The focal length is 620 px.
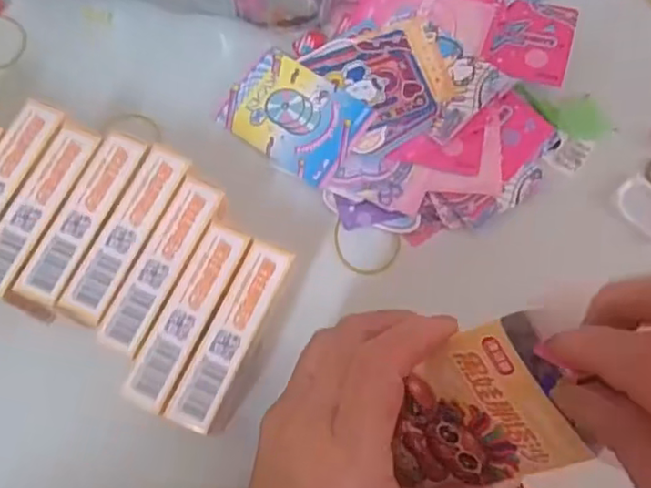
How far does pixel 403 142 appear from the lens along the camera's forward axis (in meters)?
0.372

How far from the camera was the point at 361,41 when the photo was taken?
1.292 feet

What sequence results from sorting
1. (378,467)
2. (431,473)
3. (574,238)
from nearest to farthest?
(378,467)
(431,473)
(574,238)

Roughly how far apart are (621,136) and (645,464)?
0.270 meters

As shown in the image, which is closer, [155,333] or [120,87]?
[155,333]

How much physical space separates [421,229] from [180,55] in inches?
7.51

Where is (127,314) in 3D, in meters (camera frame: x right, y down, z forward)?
(-0.089, 0.032, 0.278)

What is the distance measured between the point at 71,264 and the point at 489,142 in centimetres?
24.8

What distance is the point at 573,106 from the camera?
0.398 meters

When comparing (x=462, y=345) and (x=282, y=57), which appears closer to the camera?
(x=462, y=345)

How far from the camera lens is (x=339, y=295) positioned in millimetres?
350

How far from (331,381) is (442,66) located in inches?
9.24

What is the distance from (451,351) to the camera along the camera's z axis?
23.6cm

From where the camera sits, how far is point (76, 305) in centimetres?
27.9

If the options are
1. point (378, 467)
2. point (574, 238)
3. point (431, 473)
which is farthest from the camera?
point (574, 238)

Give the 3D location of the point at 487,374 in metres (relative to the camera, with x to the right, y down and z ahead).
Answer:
(0.061, 0.049, 0.231)

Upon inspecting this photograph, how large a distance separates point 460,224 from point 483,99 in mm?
80

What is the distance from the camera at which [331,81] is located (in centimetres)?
38.6

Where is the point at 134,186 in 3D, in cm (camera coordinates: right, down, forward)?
(-9.2, -2.8, 29.8)

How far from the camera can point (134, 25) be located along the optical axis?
1.317 feet

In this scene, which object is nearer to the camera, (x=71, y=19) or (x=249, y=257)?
(x=249, y=257)

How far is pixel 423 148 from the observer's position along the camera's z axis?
0.372 m

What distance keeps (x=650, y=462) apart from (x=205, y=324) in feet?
0.594
